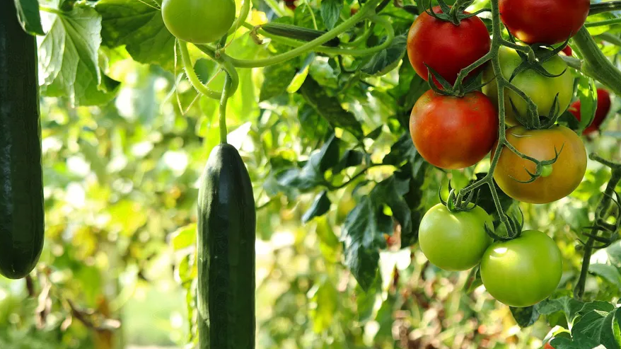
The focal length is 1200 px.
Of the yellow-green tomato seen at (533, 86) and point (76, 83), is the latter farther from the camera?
yes
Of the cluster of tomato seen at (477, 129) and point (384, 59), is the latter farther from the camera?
yes
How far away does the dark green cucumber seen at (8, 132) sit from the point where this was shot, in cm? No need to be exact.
The image puts the dark green cucumber seen at (8, 132) at a depth of 79 centimeters.
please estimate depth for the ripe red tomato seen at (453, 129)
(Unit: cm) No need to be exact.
Looking through the camera, the ripe red tomato seen at (453, 129) is about 81 centimeters away.
